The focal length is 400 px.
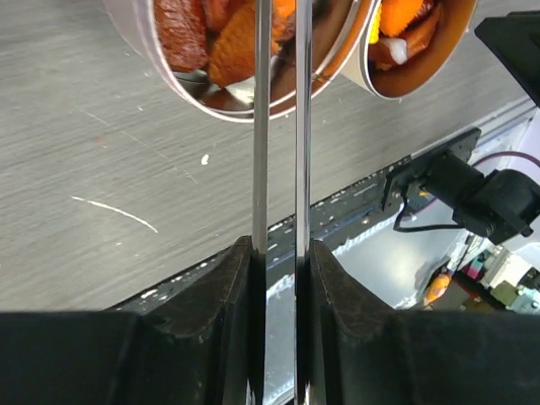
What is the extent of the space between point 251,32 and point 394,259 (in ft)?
1.936

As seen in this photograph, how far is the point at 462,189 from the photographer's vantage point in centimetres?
51.5

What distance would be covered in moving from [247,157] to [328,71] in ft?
0.388

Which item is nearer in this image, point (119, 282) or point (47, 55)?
point (47, 55)

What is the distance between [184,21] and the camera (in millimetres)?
203

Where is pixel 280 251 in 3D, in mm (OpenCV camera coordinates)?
(12, 57, 462)

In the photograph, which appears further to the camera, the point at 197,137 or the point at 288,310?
the point at 288,310

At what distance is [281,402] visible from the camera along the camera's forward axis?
0.813 metres

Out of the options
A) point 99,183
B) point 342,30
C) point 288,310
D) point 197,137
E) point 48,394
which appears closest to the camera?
point 48,394

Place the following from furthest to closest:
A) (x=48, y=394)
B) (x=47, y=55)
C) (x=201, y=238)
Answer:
1. (x=201, y=238)
2. (x=47, y=55)
3. (x=48, y=394)

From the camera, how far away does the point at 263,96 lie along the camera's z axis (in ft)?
0.381

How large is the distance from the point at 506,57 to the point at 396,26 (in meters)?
0.079

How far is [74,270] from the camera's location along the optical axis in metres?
0.301

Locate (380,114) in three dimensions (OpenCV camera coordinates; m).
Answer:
(0.118, -0.093, 0.419)

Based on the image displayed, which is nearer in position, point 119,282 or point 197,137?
point 197,137

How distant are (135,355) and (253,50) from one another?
0.687ft

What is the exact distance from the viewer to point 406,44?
294 mm

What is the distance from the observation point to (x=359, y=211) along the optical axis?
52.1 centimetres

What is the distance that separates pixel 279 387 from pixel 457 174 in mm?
503

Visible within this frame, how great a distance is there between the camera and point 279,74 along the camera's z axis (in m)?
0.244

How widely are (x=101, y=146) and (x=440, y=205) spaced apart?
1.915 feet

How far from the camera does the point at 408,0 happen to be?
27.6cm

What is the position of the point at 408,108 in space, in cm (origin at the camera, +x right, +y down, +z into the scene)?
(15.8, -10.7, 44.5)
